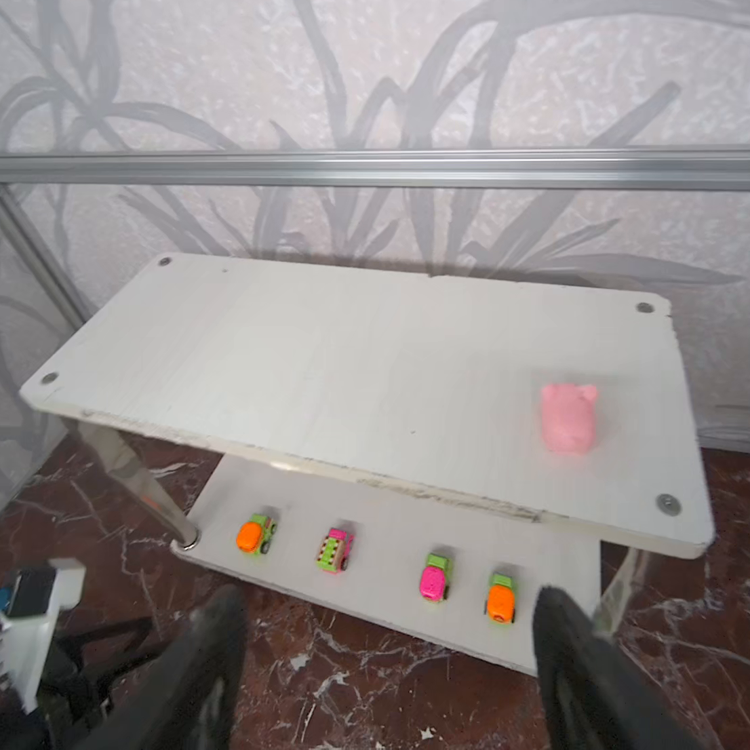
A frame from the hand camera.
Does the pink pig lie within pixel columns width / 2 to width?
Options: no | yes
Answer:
yes
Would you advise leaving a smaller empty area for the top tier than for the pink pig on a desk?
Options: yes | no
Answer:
no
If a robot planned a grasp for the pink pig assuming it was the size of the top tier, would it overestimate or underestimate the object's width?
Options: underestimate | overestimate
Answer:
overestimate
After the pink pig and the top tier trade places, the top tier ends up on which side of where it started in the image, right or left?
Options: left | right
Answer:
right
